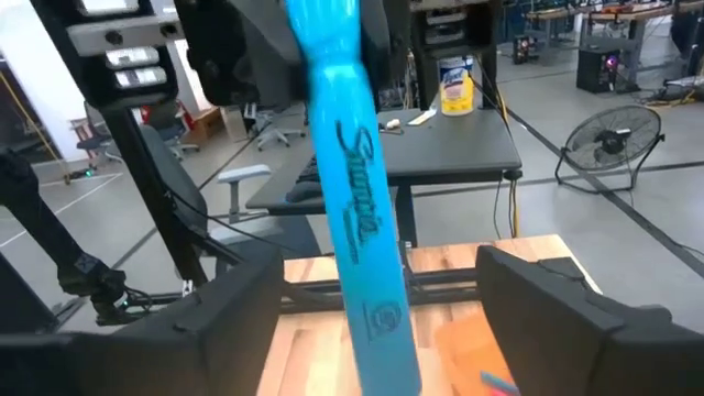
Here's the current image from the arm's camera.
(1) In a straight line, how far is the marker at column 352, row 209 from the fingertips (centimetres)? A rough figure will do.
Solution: 3 centimetres
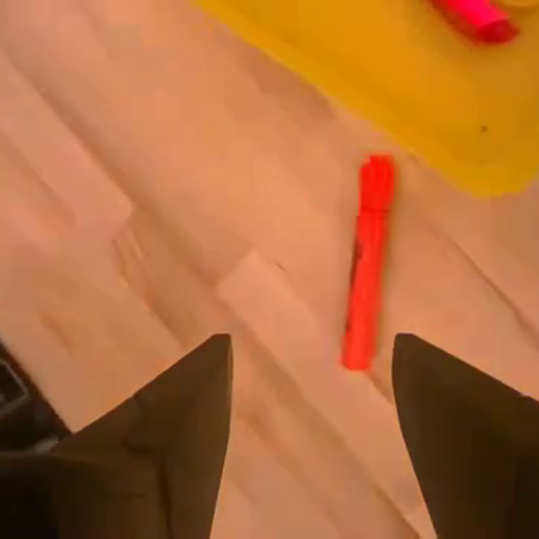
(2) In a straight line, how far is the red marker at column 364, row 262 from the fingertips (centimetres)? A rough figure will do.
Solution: 17 centimetres
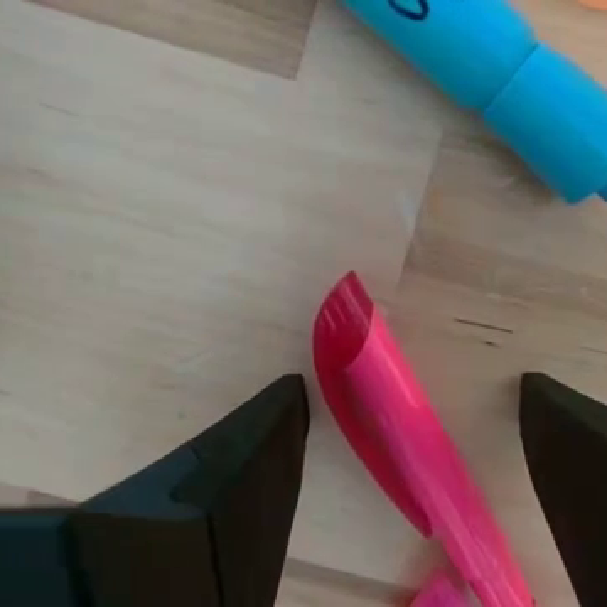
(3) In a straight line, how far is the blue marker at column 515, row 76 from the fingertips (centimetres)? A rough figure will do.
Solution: 6 centimetres
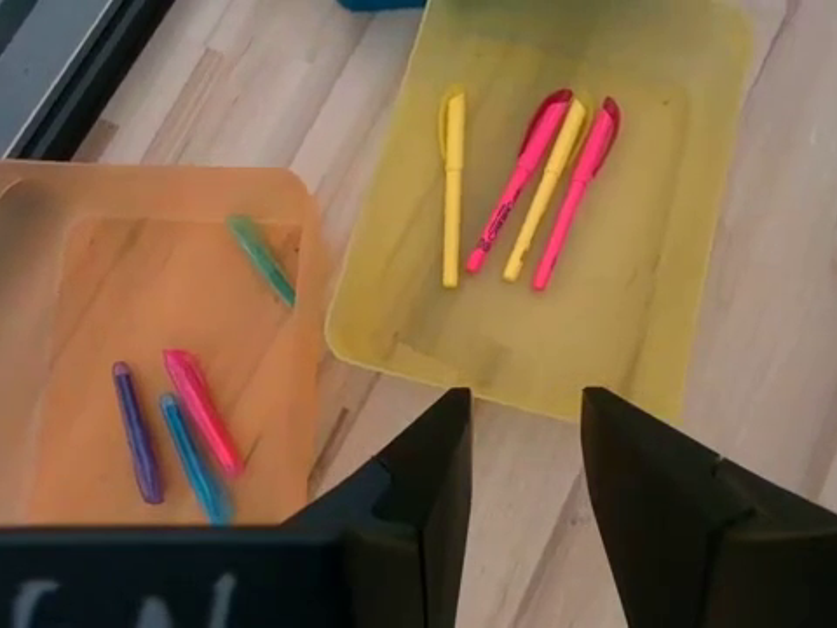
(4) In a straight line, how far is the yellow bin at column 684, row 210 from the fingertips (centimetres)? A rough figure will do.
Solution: 30 centimetres
